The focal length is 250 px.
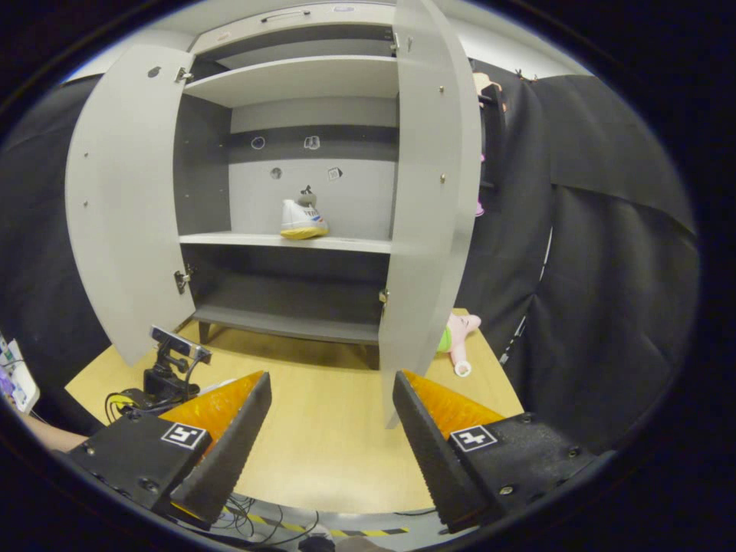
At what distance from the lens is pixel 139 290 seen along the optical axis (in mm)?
298

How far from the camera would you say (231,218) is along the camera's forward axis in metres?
0.634

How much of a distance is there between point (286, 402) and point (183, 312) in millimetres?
331

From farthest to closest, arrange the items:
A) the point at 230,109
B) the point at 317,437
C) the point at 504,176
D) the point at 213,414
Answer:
the point at 504,176 → the point at 230,109 → the point at 317,437 → the point at 213,414

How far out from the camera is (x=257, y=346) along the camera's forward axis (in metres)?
0.557

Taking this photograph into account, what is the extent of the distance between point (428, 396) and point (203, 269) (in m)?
0.605

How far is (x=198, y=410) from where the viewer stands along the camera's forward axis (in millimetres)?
76

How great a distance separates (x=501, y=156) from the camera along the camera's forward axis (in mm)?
711

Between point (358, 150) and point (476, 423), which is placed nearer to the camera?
point (476, 423)

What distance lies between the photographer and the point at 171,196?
354 millimetres

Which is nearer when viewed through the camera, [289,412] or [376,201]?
[289,412]

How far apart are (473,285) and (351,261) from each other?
0.512 meters

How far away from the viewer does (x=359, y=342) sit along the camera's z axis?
550 mm

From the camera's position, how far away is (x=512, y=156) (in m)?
0.704

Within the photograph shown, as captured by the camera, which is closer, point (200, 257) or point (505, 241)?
point (200, 257)

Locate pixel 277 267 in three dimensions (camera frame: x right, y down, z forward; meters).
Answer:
(-0.292, -0.031, 0.755)

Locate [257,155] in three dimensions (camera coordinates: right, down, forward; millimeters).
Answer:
(-291, -385, 555)

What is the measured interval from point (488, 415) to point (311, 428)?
43.5 cm

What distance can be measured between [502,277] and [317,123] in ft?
2.941

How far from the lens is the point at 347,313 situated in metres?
0.626

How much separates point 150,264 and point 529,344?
1.363 metres

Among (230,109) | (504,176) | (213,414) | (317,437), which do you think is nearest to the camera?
(213,414)

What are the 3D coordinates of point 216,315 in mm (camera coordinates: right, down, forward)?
(-366, 109, 511)
